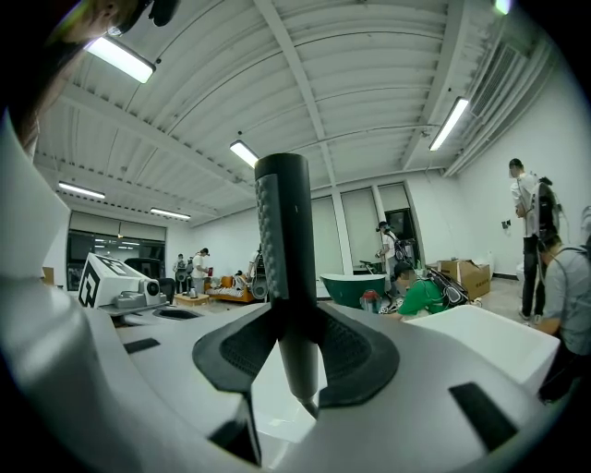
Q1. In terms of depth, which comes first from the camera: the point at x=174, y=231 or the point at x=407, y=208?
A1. point at x=407, y=208

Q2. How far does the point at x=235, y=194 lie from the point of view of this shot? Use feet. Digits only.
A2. 11.5

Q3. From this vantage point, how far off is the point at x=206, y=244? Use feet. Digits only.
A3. 15.2

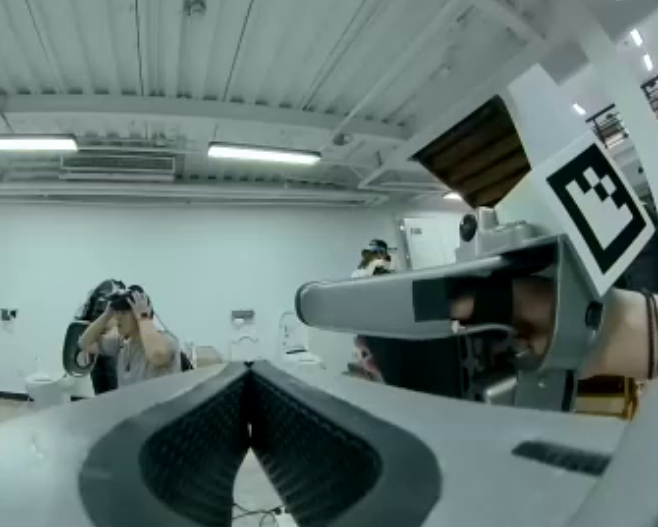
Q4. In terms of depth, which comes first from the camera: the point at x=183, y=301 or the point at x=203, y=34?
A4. point at x=203, y=34

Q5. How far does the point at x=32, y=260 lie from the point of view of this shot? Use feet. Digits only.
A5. 8.0

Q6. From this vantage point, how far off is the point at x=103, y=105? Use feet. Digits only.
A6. 5.8

